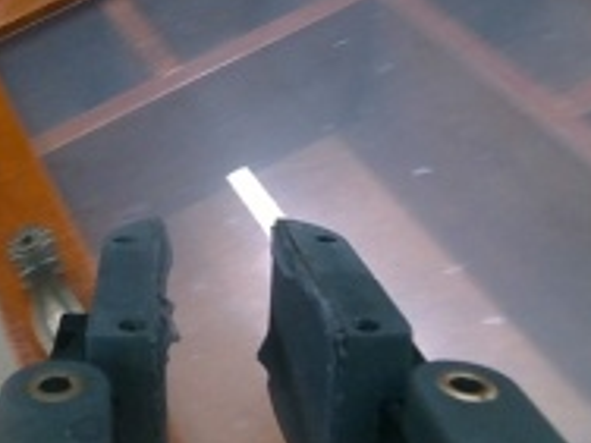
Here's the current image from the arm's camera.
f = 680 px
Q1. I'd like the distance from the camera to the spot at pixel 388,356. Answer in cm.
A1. 7.8 centimetres

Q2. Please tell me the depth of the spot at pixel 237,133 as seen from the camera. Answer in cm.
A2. 21.4 centimetres

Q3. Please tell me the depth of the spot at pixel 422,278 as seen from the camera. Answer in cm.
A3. 19.5 centimetres

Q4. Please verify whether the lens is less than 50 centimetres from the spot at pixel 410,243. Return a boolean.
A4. true

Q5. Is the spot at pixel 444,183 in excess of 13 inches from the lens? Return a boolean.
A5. false

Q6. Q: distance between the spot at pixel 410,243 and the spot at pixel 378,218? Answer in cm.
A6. 1.2 centimetres

